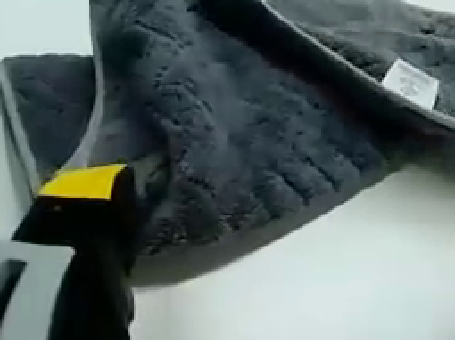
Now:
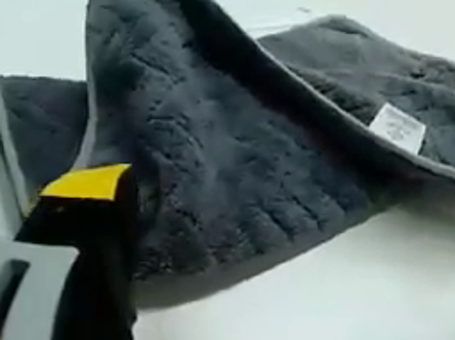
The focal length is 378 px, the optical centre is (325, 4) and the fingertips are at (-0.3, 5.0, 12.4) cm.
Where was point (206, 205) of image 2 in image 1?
[218, 170]
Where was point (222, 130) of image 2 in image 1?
[231, 93]
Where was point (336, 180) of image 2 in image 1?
[350, 139]
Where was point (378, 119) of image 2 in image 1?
[390, 75]
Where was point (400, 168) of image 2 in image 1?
[414, 123]
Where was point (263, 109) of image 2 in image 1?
[272, 69]
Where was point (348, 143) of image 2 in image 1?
[361, 99]
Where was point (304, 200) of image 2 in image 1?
[317, 160]
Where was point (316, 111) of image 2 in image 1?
[328, 68]
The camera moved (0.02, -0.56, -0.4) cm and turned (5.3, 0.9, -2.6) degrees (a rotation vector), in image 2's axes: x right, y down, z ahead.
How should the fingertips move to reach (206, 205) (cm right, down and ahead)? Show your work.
Match in image 1: (218, 170)
Lens distortion: too large to triangulate
Depth ~ 13.8 cm
Right of the camera ~ -5.0 cm
Down from the camera ~ 8.6 cm
Offset = (right, down, depth) - fingertips = (-5.0, 8.6, 13.8) - (-0.3, 5.0, 12.4) = (-4.7, 3.6, 1.4) cm
If I closed now, would that point be between the fingertips? no
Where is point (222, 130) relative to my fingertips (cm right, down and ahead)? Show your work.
Match in image 1: (231, 93)
Lens distortion: too large to triangulate
Depth ~ 18.2 cm
Right of the camera ~ -5.3 cm
Down from the camera ~ 6.5 cm
Offset = (right, down, depth) - fingertips = (-5.3, 6.5, 18.2) - (-0.3, 5.0, 12.4) = (-5.0, 1.5, 5.8) cm
If I closed now, would that point be between the fingertips? no
